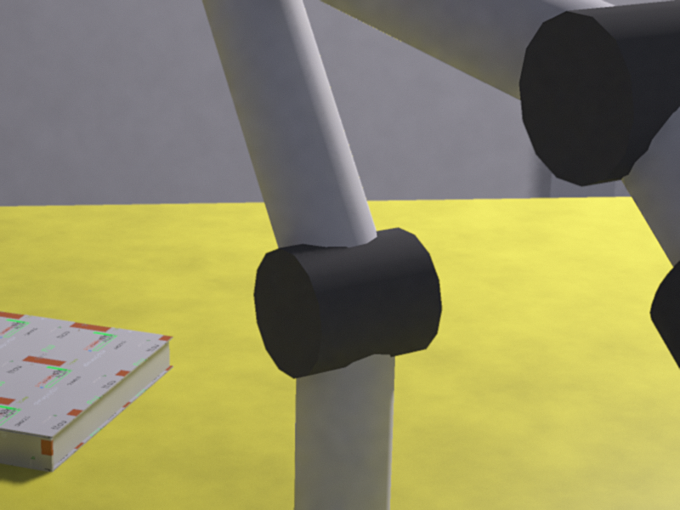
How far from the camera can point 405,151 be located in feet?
11.125

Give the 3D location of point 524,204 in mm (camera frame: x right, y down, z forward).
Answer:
(159, -44, 1417)

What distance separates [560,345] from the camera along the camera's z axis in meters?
1.102

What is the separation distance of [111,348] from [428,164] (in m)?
2.408

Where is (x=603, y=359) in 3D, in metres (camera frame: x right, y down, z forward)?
(0.173, 0.069, 1.079)

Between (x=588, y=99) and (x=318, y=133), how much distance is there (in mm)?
211

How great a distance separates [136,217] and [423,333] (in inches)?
26.28

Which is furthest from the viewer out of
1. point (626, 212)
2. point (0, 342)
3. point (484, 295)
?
point (626, 212)

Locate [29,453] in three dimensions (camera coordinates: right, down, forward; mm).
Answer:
(-171, 109, 904)

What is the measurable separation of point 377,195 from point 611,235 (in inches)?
82.48

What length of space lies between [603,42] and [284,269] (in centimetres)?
22.6

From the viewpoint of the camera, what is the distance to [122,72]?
133.95 inches

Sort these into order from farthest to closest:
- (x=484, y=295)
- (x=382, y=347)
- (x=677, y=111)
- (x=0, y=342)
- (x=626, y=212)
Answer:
1. (x=626, y=212)
2. (x=484, y=295)
3. (x=0, y=342)
4. (x=382, y=347)
5. (x=677, y=111)

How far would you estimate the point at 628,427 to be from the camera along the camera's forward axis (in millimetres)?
976

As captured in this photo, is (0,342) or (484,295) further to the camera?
(484,295)

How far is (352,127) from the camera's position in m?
3.387

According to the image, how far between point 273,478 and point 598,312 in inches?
13.88

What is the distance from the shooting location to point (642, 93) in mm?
519

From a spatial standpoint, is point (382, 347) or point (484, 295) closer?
point (382, 347)

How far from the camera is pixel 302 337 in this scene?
0.705m

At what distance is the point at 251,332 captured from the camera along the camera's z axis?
3.646 feet

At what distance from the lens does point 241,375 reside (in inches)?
40.95
